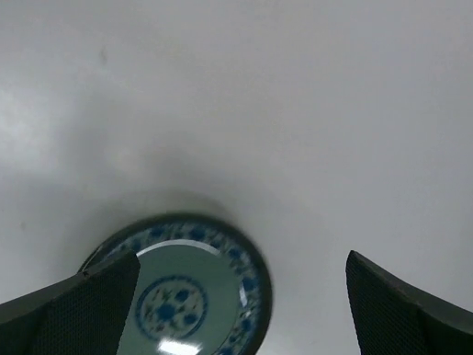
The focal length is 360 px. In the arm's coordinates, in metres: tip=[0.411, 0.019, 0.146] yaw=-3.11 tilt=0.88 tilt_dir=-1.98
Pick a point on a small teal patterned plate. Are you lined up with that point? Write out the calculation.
Small teal patterned plate: at (200, 314)
Where the gripper would land, going straight down: (173, 224)
Error right in the picture ≈ 0.024 m
Error up in the picture ≈ -0.073 m
Picture right, in the arm's axes = (cos(yaw), sin(yaw)) = (cos(-3.11), sin(-3.11)) = (-1.000, -0.032)
Picture up, in the arm's axes = (-sin(yaw), cos(yaw)) = (0.032, -1.000)
Move = error right × picture right + error up × picture up = 0.024 × (-1.000, -0.032) + (-0.073) × (0.032, -1.000) = (-0.026, 0.072) m
Target = tip + move = (0.411, 0.019) + (-0.026, 0.072) = (0.385, 0.091) m
Distance to move = √((-0.026)² + 0.072²) = 0.077 m
Lined up (within 0.02 m)? 0.077 ≥ 0.02, so no
